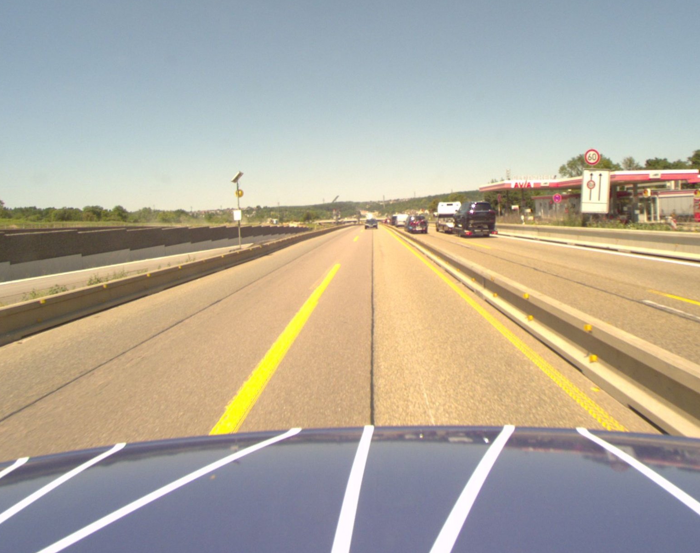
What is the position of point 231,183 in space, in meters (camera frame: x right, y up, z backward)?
(-4.82, 3.88, -17.08)

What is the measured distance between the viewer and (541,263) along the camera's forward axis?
13015mm

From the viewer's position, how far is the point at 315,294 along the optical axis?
9.10m

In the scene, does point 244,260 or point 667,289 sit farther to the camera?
point 244,260

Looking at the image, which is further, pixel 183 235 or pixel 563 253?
pixel 183 235

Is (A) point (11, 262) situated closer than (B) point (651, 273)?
No

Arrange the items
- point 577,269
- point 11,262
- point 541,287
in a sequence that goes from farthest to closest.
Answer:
point 11,262
point 577,269
point 541,287

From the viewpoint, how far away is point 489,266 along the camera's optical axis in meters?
12.8

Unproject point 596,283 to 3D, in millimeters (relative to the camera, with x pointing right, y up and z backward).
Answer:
(5634, -151, -9236)

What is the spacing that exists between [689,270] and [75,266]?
5933 cm

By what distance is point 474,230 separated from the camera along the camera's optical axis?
2632cm

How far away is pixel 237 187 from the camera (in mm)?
17267

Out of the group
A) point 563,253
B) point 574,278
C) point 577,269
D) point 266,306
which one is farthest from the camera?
point 563,253

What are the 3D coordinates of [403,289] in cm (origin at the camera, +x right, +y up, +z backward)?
(123, -26, -919)

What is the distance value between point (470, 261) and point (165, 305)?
9428 millimetres

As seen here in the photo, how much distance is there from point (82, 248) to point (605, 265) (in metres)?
58.8

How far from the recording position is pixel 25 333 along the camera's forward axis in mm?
6679

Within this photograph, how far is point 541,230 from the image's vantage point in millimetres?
21698

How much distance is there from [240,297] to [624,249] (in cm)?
1341

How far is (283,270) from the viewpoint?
1388 cm

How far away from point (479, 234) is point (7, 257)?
46.2 meters

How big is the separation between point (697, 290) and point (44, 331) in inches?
466

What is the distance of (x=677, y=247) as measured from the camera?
11776 mm
